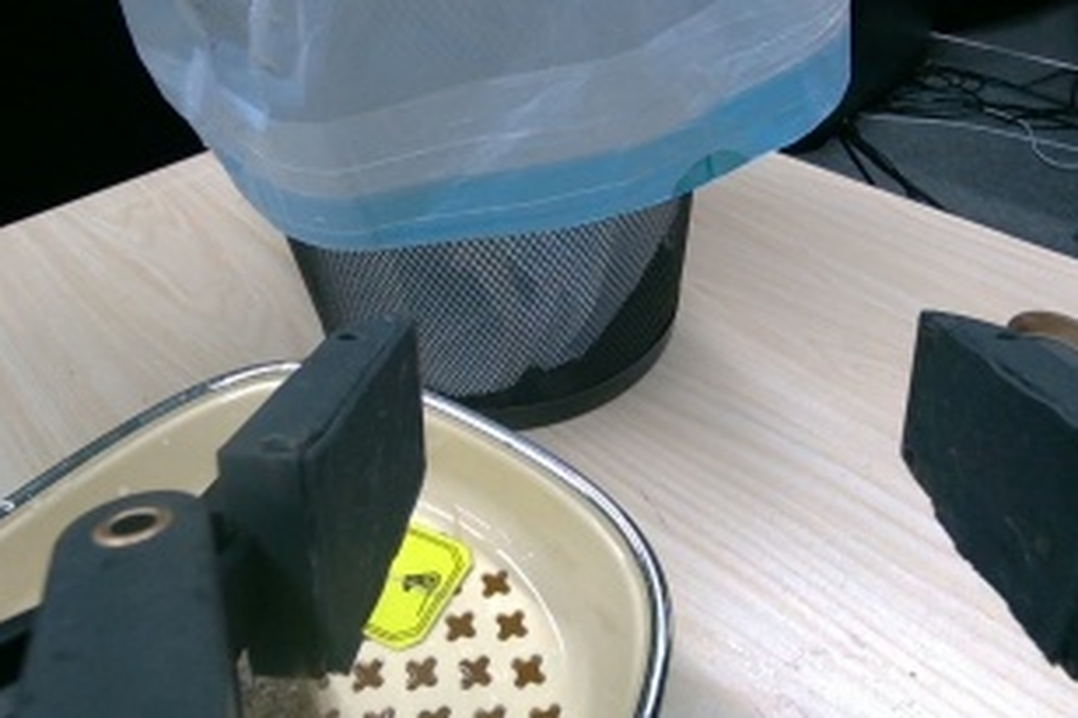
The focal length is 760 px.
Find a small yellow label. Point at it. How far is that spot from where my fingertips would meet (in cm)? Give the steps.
Where the fingertips would meet: pixel (657, 351), depth ≈ 11.2 cm
Small yellow label: pixel (432, 565), depth ≈ 17.8 cm
Forward = object depth − fingertip depth = 17.8 − 11.2 = 6.6 cm
Right of the fingertips ≈ -4.7 cm
Down from the fingertips ≈ 5.4 cm
Straight-line distance = √(forward² + right² + down²) = √(6.6² + (-4.7)² + 5.4²) = 9.7 cm
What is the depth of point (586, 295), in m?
0.33
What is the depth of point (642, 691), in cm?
13.1
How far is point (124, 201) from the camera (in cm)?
52.6
